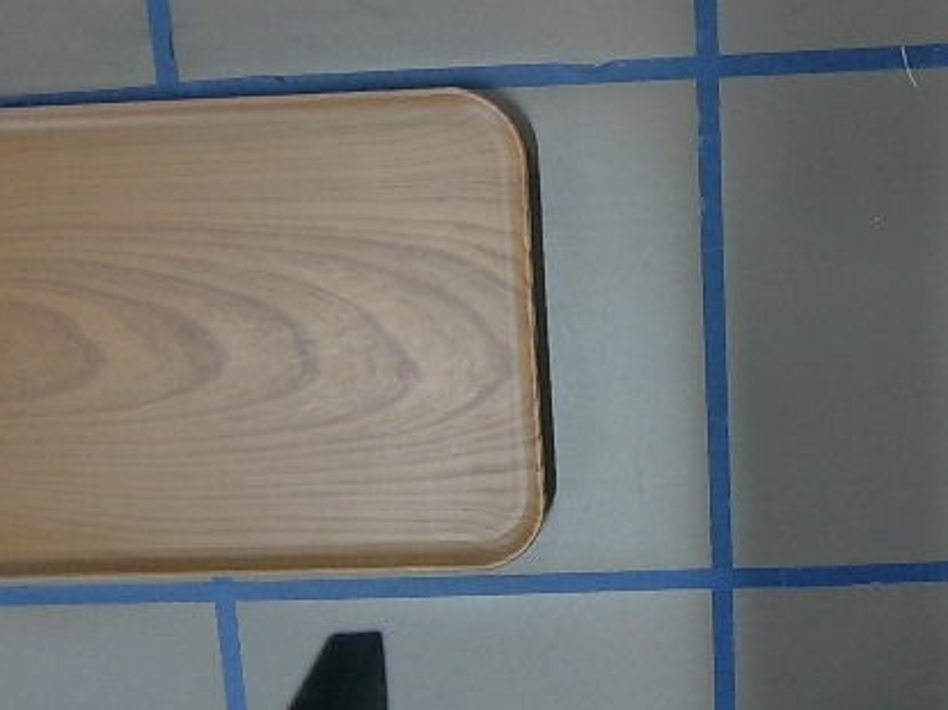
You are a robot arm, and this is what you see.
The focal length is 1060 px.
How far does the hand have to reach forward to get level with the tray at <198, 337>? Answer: about 13.3 in
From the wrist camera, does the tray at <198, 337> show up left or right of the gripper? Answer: left
